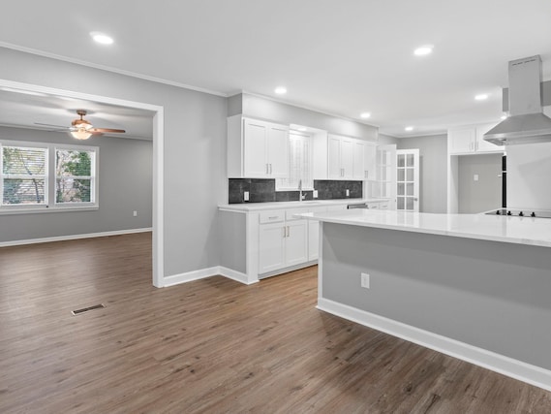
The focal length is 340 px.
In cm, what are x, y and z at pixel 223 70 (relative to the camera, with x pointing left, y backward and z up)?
(56, -362, 147)

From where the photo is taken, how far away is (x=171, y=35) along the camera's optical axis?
2.79 meters

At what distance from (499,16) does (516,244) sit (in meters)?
1.67

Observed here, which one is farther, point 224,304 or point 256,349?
point 224,304

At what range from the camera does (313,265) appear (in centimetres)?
513

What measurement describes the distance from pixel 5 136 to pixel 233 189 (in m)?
5.28

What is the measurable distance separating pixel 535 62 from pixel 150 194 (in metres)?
8.25

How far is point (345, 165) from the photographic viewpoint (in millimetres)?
6081

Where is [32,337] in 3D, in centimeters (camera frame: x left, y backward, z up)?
(198, -277, -107)

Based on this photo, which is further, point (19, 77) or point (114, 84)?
point (114, 84)

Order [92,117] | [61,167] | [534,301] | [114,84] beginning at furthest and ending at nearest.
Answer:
1. [61,167]
2. [92,117]
3. [114,84]
4. [534,301]

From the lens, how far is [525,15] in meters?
2.44

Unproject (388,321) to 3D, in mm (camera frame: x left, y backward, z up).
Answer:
(-948, -2804, -956)

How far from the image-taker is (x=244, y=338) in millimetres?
2731

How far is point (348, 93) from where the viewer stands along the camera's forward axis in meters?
4.51

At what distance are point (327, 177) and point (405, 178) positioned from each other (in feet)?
8.00

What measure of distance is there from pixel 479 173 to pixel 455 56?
461 centimetres

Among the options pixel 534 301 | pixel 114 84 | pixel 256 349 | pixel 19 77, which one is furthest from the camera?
pixel 114 84

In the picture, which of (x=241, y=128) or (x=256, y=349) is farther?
(x=241, y=128)

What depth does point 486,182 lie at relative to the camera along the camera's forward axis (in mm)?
6920

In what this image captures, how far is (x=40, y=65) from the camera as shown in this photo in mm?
3156

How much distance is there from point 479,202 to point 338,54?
5.48 m

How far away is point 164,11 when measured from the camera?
2409 mm
